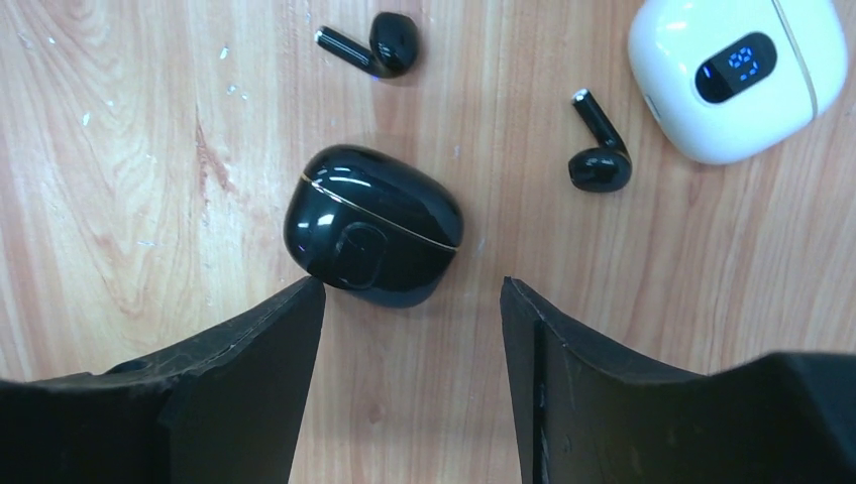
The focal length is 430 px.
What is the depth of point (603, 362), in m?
0.076
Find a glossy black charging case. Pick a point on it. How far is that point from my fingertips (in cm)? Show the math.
Where the fingertips would meet: at (406, 291), depth ≈ 14.9 cm
Glossy black charging case: at (372, 232), depth ≈ 12.8 cm
Ahead = object depth − fingertip depth = 12.8 − 14.9 = -2.1 cm
Right of the fingertips ≈ -0.9 cm
Down from the fingertips ≈ -2.0 cm
Distance = √(ahead² + right² + down²) = √((-2.1)² + (-0.9)² + (-2.0)²) = 3.0 cm
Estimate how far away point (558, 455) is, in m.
0.081
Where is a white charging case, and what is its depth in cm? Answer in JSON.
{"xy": [738, 61], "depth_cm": 10.8}
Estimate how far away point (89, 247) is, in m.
0.159
